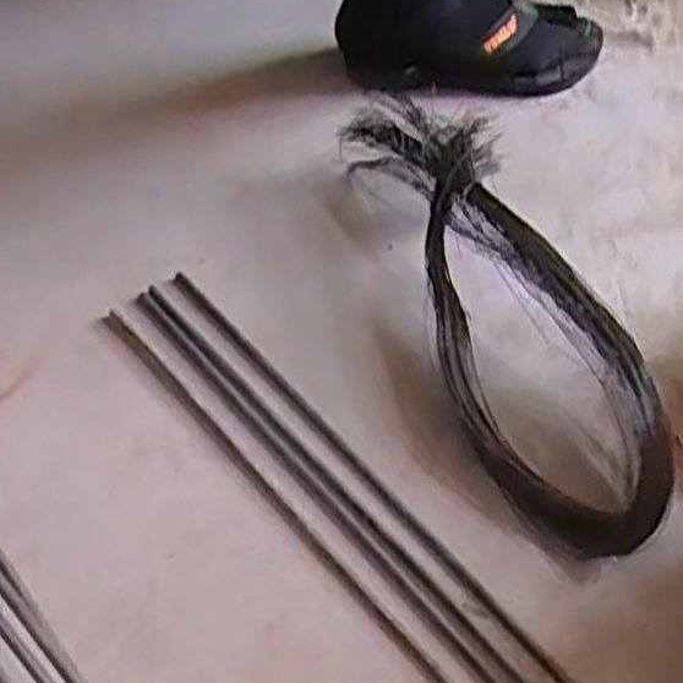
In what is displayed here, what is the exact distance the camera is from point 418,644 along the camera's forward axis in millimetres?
660

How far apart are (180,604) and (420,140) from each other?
470 mm

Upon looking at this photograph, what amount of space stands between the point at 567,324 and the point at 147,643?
0.39 meters

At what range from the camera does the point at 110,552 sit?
0.69 meters

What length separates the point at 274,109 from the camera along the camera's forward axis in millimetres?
1033

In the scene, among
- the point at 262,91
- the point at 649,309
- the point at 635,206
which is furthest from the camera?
the point at 262,91

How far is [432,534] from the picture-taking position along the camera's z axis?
72.0cm

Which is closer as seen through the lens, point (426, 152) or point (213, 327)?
point (213, 327)

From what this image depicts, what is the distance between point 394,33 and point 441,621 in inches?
24.39

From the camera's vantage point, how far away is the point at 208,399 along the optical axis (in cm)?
76.2

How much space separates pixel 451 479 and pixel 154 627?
0.24 metres

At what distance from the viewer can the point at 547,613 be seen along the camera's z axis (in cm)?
68.5

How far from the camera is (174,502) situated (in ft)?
2.37

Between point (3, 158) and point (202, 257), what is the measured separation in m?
0.28

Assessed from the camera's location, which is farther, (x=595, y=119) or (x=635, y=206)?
(x=595, y=119)

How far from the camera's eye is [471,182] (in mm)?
831

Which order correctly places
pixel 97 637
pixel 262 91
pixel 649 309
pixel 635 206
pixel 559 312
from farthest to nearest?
pixel 262 91, pixel 635 206, pixel 649 309, pixel 559 312, pixel 97 637

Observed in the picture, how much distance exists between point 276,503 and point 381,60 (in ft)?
1.77

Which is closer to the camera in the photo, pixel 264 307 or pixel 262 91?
pixel 264 307

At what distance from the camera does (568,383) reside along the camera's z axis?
81.0cm

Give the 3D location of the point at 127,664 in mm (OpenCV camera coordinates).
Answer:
(-142, 214, 642)

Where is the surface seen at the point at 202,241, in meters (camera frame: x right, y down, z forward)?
(-0.127, -0.091, 0.900)

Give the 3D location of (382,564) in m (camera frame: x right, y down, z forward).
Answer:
(0.030, 0.162, 0.703)
